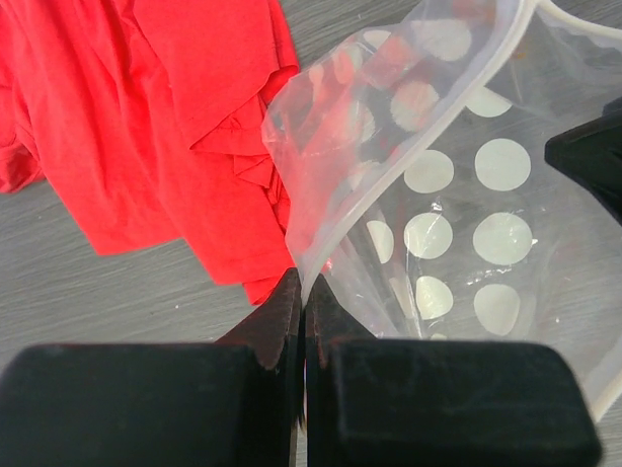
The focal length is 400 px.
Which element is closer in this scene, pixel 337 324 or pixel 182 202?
pixel 337 324

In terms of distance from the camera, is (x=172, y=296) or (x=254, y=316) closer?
(x=254, y=316)

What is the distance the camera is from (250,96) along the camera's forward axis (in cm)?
32.2

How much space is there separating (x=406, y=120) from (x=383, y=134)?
2.2cm

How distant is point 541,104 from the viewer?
0.289 m

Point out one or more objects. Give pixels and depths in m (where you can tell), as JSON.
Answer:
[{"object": "stiffer zipper", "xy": [437, 126]}, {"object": "zip-top bag", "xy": [489, 201], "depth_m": 0.306}]

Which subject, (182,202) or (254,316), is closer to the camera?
(254,316)

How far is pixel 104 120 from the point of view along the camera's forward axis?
351 mm

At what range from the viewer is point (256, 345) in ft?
0.263

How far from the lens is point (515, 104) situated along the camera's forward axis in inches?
11.51

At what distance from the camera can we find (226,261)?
352 mm

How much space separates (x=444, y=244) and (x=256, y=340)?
0.262m

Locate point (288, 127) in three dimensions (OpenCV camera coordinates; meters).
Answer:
(-0.019, -0.087, 0.326)

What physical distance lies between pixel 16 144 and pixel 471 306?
434 millimetres

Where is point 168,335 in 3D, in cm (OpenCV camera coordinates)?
(-14.2, 10.2, 39.4)

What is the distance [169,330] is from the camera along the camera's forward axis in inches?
15.47

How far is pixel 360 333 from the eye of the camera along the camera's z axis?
87 millimetres

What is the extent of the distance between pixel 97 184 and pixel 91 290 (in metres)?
0.120
